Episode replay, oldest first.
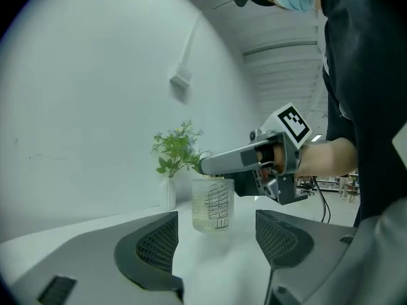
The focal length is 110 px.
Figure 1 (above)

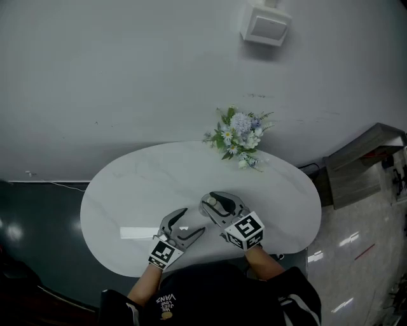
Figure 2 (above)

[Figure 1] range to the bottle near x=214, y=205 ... 5.5 inches
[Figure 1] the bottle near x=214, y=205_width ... 2.4 inches
